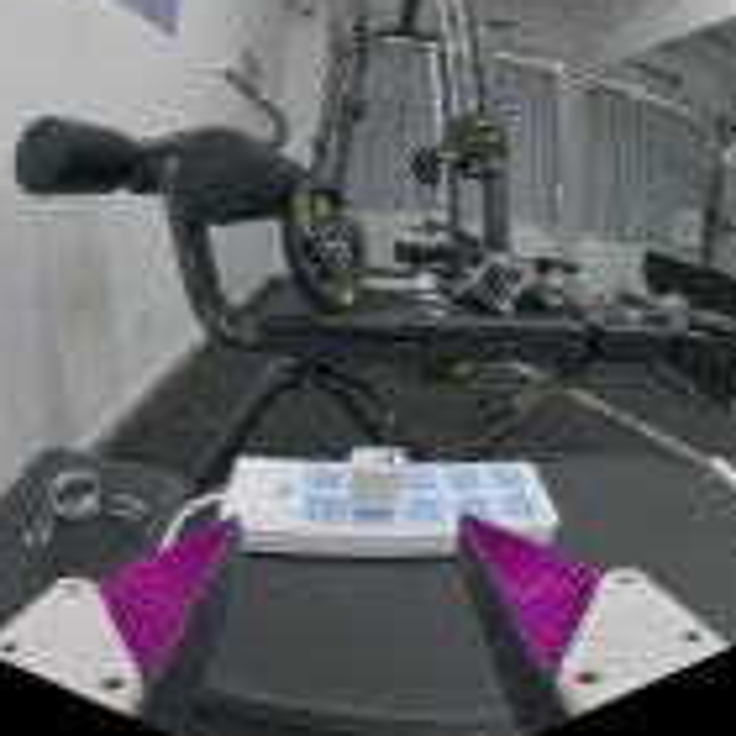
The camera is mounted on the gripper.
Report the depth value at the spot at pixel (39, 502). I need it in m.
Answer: Its depth is about 0.366m.
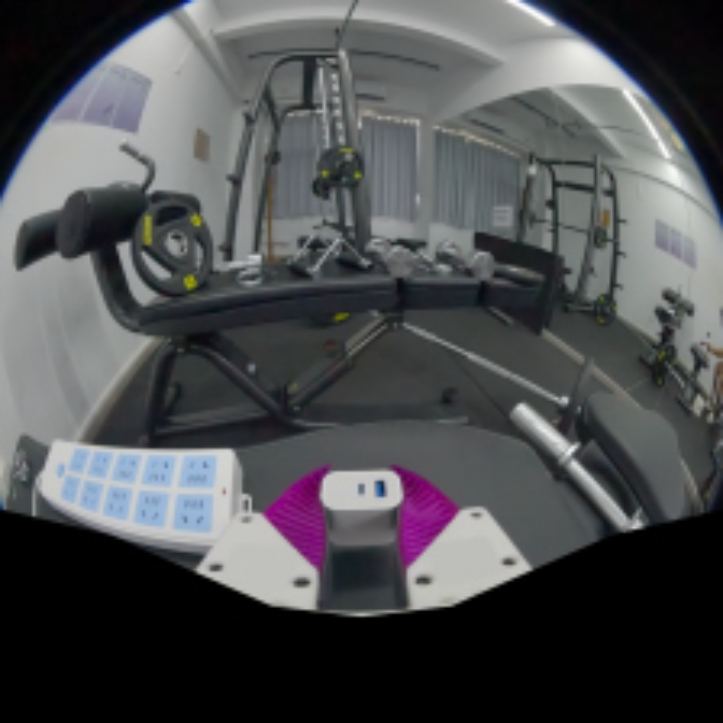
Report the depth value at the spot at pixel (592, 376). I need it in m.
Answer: Its depth is about 1.484m.
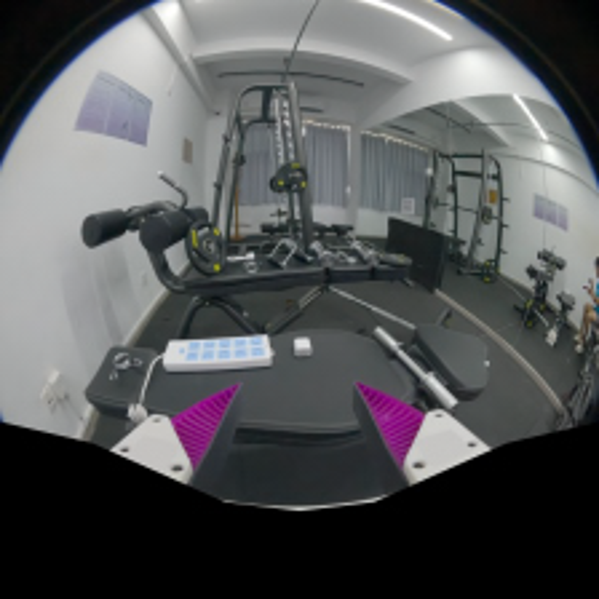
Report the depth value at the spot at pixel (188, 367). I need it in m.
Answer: Its depth is about 0.540m.
